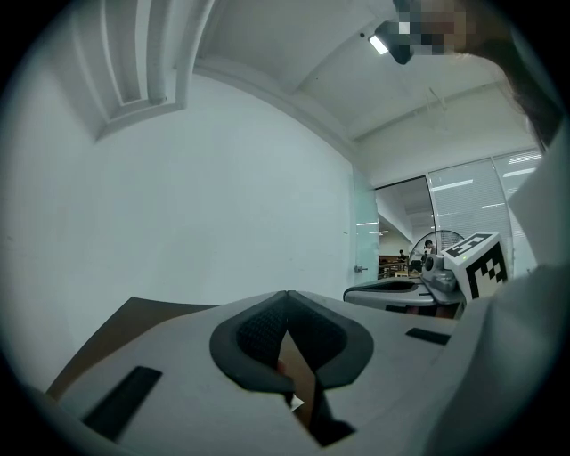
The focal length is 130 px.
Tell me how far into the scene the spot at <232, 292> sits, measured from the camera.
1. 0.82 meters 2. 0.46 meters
1. 0.82 meters
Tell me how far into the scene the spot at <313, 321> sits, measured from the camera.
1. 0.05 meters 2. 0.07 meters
2. 0.07 meters
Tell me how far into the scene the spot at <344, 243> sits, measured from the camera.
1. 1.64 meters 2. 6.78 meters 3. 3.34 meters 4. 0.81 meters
1. 1.64 meters
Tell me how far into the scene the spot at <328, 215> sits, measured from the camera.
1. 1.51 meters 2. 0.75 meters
1. 1.51 meters
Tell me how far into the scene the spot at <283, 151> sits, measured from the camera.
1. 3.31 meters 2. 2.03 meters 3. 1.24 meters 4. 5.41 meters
3. 1.24 meters
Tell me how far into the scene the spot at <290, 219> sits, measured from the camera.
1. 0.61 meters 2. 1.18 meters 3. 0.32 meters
2. 1.18 meters
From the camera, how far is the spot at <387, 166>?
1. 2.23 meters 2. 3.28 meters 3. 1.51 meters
1. 2.23 meters
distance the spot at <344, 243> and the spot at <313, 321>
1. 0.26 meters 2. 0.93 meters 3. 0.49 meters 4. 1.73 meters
4. 1.73 meters
